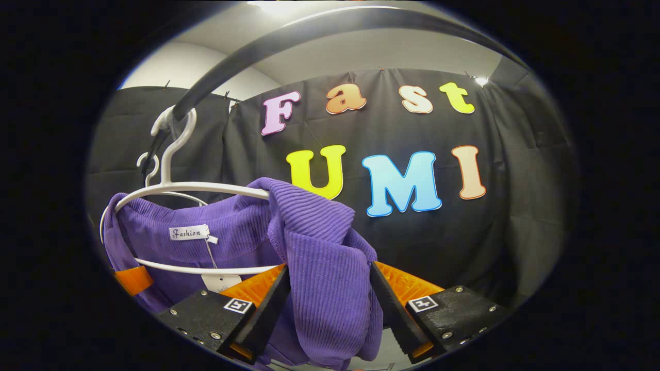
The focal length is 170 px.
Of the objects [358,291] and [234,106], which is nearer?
[358,291]

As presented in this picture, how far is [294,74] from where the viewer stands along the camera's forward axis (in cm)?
224.6

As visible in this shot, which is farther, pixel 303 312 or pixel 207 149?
pixel 207 149

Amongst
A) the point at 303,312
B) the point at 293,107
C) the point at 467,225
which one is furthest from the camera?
the point at 293,107

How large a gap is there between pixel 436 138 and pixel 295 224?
2.781 feet

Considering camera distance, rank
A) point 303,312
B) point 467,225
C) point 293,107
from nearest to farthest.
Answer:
point 303,312 < point 467,225 < point 293,107

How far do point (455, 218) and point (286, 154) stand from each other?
1014 millimetres

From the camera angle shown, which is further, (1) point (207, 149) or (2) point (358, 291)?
(1) point (207, 149)

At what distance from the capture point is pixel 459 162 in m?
0.633

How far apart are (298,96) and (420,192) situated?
96.5cm

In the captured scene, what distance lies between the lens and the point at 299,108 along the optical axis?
0.908 meters

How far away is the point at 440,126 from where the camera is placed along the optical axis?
26.20 inches

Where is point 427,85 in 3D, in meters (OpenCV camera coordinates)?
(0.573, -0.705, 0.675)

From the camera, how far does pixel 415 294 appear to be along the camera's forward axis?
0.076m

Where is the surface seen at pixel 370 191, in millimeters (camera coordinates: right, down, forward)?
(191, 11, 776)

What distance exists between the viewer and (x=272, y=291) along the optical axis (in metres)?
0.087

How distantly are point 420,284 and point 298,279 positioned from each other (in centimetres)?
8.9

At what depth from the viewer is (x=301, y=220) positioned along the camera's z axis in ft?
0.397

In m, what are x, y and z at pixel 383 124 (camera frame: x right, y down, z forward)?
(0.268, -0.378, 0.763)

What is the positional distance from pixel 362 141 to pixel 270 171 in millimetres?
575

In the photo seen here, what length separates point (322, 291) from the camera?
10.1cm

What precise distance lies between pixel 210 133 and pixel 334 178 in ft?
3.480

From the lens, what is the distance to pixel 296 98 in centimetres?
90.7
